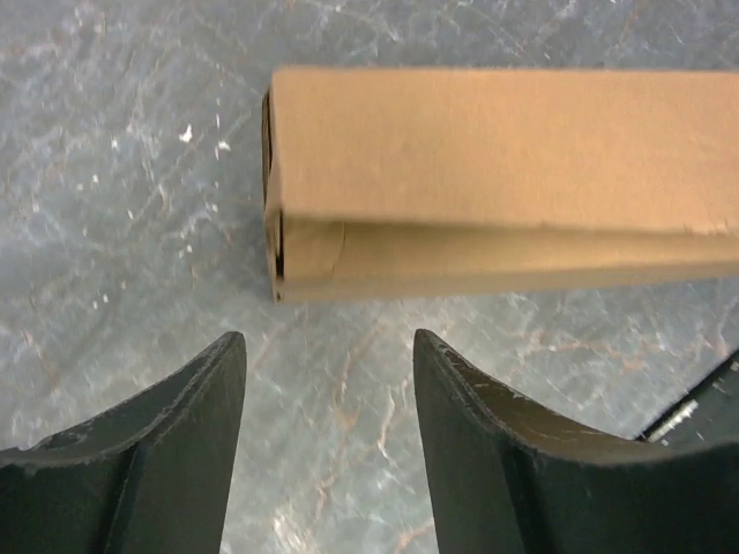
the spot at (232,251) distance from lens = 32.1 cm
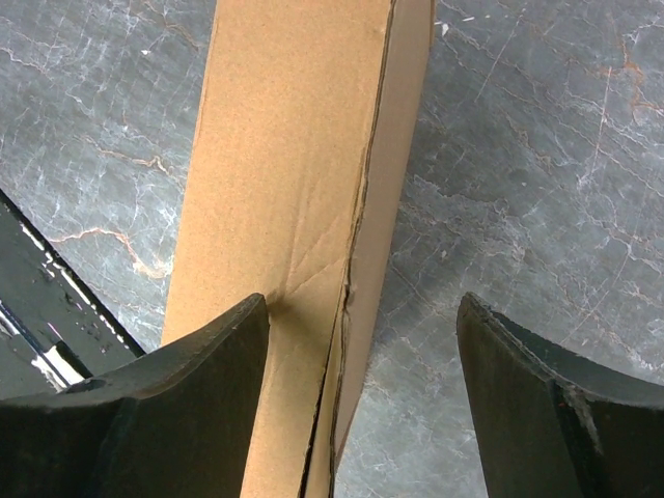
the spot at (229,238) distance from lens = 15.4 cm
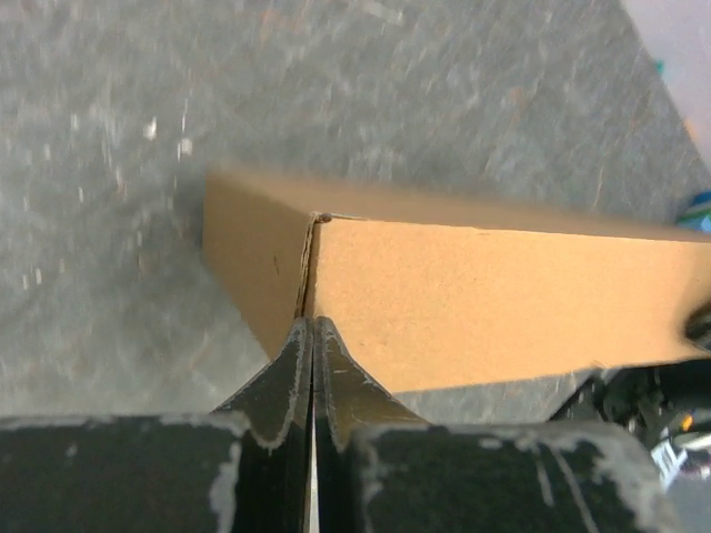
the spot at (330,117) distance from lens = 37.9 cm
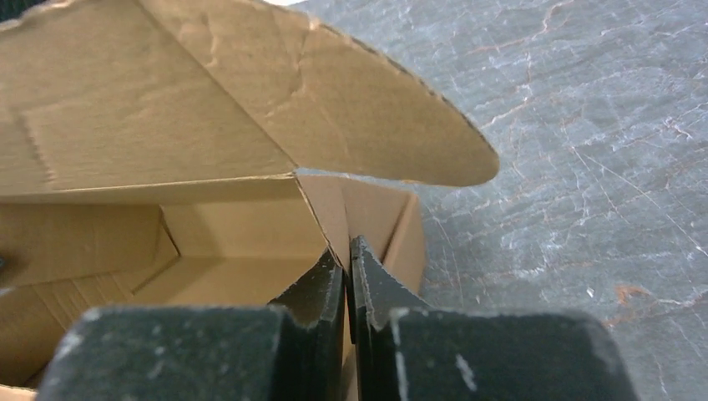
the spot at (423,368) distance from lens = 3.1 cm
